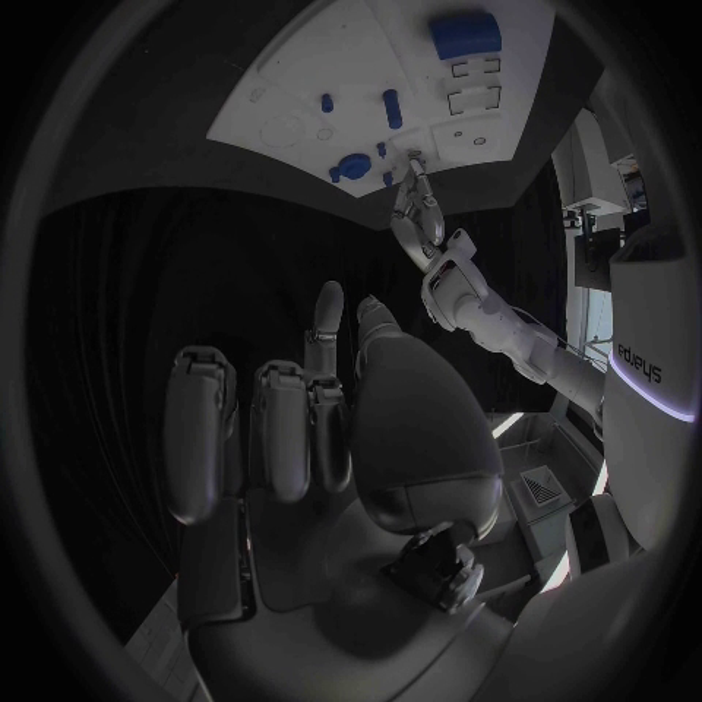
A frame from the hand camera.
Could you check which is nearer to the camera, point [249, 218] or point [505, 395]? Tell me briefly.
The nearer one is point [249, 218].

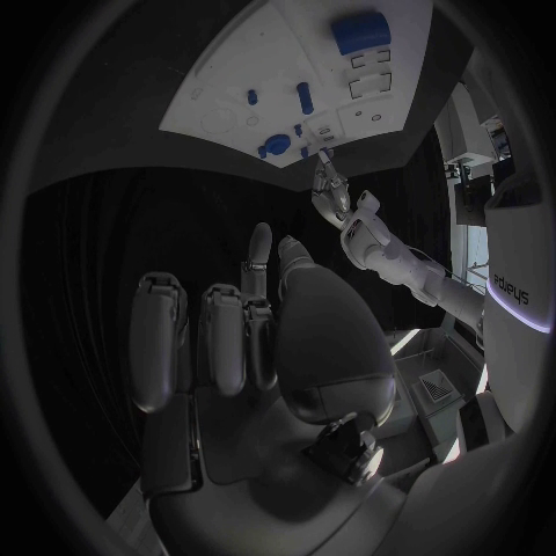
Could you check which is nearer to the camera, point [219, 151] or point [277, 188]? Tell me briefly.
The nearer one is point [219, 151].

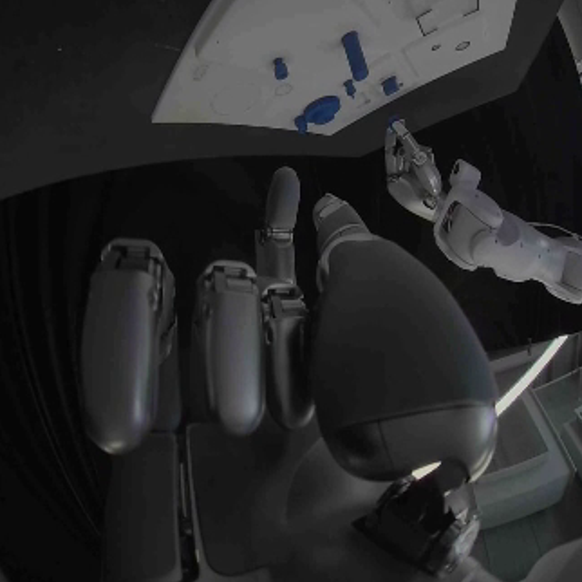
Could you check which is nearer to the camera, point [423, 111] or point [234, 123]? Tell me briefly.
The nearer one is point [234, 123].

